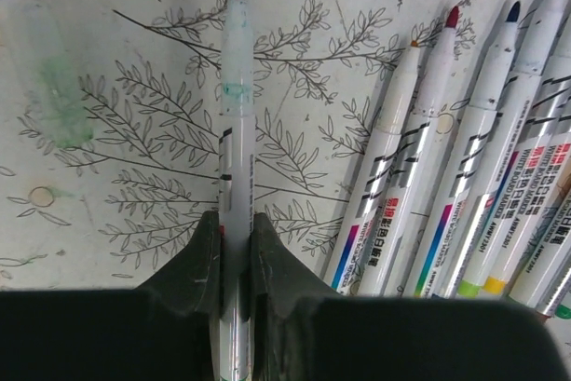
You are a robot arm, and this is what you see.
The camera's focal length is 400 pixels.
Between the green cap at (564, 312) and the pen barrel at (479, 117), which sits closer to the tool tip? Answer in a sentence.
The pen barrel is nearest.
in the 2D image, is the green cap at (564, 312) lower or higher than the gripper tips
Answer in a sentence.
In the 2D image, the green cap at (564, 312) appears lower than the gripper tips.
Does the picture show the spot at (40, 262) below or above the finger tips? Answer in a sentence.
The spot at (40, 262) appears below the finger tips in the picture.
